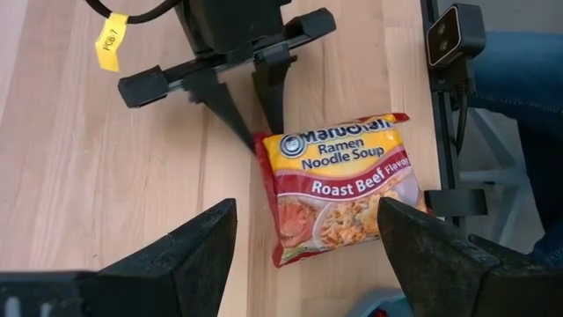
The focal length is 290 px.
Of the point at x=226, y=163 and the red-and-yellow Roast Beef noodle packet at x=339, y=190, is the latter farther from the camera? Answer yes or no. No
The point at x=454, y=301 and the point at x=332, y=146: which one is nearer to the camera? The point at x=454, y=301
Is it the point at x=187, y=209 or the point at x=435, y=14 that's closer to the camera? The point at x=187, y=209
Find the distance between the point at x=329, y=103 and the camera. Answer in m. A rough figure will do. Approximately 0.29 m
Estimate the distance that separates the red-and-yellow Roast Beef noodle packet at x=339, y=190 and the point at x=454, y=301. Answer in m. A rough figure will do. Approximately 0.16 m
